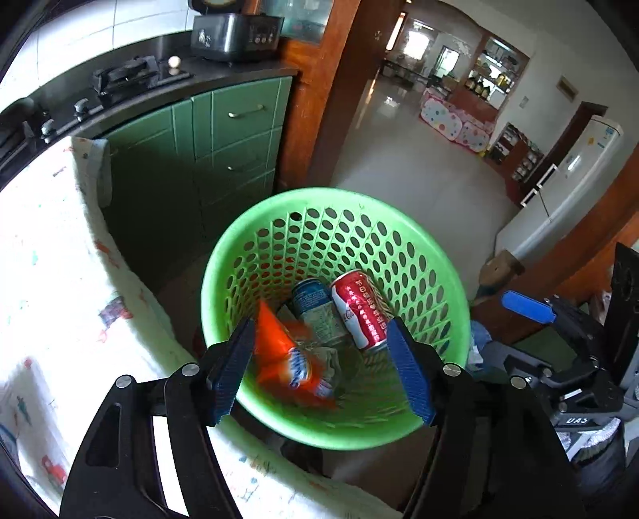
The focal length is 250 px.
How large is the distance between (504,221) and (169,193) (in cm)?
274.8

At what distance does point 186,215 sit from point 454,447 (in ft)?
2.942

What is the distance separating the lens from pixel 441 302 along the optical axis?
0.890ft

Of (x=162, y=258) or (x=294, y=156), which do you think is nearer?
(x=162, y=258)

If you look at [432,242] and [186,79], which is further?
[186,79]

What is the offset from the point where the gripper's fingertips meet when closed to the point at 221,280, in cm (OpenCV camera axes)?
(-8.6, -1.6, 6.9)

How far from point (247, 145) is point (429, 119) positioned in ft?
10.791

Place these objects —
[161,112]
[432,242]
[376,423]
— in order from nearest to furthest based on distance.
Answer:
[376,423]
[432,242]
[161,112]

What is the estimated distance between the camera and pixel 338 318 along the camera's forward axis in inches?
13.63

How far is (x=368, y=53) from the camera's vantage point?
685 mm

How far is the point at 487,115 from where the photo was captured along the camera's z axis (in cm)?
294.9

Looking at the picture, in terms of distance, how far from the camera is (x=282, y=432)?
13.9 cm

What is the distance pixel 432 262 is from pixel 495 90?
4744mm

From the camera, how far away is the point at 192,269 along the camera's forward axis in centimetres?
96.3

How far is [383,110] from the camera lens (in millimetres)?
2768

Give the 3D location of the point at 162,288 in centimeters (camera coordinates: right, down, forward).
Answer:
(-66.9, 13.0, 87.5)

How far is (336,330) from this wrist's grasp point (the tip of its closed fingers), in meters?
0.217

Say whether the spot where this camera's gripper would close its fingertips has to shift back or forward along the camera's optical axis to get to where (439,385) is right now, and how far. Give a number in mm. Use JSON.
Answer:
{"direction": "back", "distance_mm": 61}

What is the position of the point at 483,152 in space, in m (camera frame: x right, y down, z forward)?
(2.520, -1.640, 2.968)

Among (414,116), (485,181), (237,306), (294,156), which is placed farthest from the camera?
(414,116)

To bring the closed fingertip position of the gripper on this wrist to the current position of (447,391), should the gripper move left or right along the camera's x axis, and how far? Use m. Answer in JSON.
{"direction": "right", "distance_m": 0.041}

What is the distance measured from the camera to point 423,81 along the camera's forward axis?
380.0 centimetres

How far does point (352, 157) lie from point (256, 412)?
1928 mm

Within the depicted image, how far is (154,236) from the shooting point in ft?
2.217

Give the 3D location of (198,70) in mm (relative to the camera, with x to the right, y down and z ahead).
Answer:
(-365, -553, 503)

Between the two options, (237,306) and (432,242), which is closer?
(237,306)

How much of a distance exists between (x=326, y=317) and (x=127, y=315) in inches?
10.29
